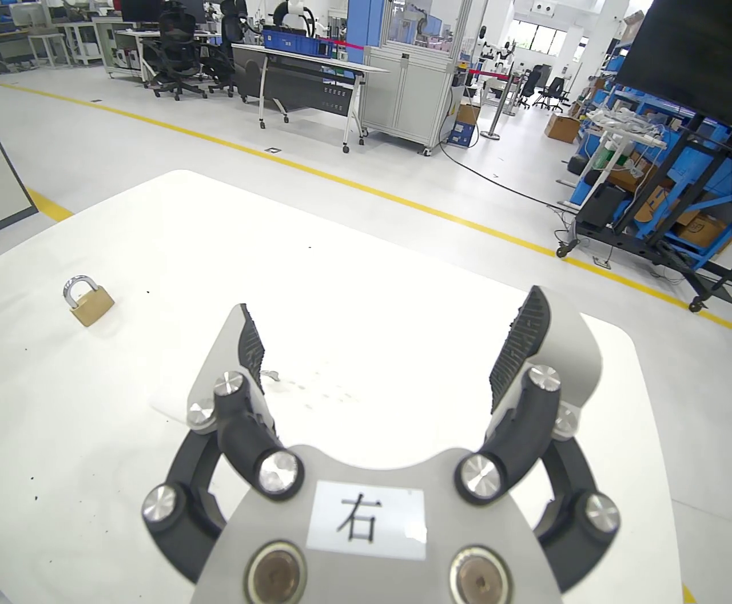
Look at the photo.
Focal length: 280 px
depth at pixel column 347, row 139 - 2869 millimetres.
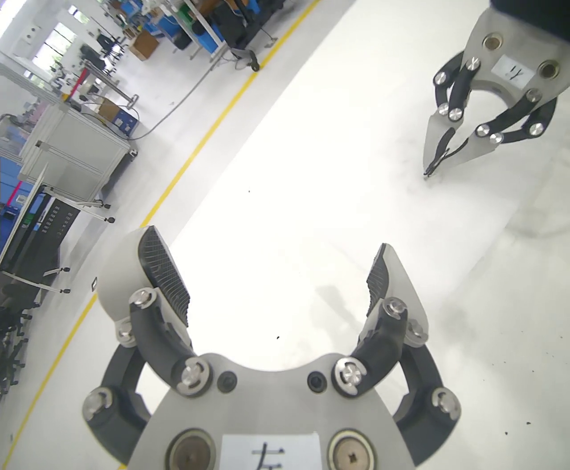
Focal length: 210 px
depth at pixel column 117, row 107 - 2945 millimetres.
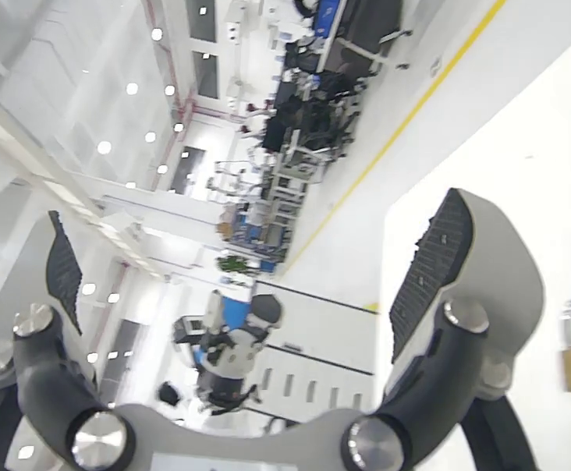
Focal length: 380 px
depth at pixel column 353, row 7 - 3005 millimetres.
